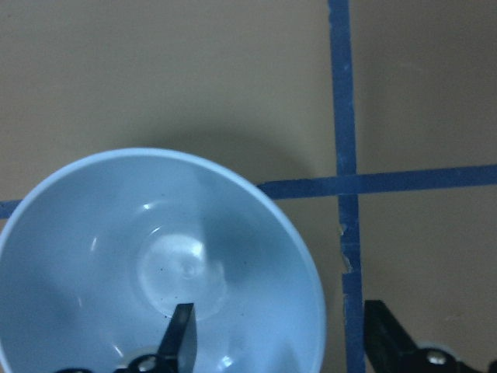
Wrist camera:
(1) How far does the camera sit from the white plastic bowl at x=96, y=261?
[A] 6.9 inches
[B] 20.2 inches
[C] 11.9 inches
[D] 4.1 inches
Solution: A
